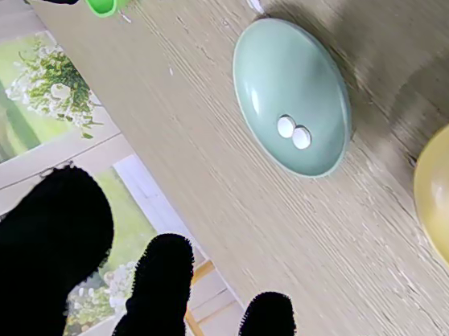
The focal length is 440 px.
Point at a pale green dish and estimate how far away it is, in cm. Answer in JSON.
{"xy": [289, 82], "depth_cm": 24.7}
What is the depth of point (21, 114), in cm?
72.3
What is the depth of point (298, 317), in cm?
36.0
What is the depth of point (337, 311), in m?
0.31
